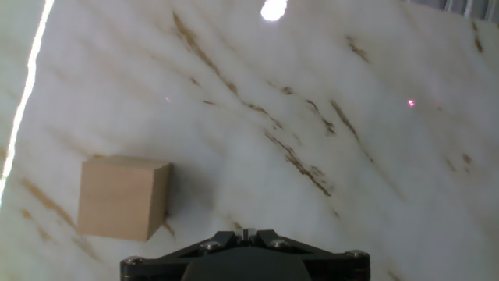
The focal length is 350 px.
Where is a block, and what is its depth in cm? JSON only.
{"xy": [123, 191], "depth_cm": 27.2}
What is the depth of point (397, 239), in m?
0.332
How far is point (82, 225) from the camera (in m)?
0.273
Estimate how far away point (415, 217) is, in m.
0.331
